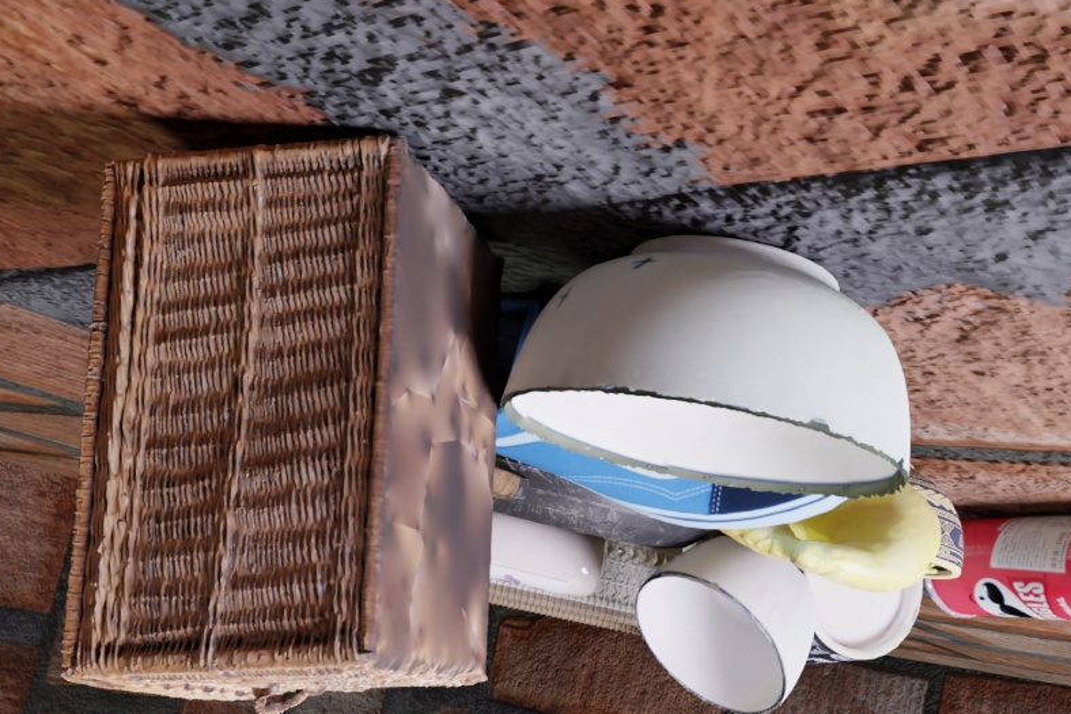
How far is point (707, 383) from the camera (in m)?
0.44
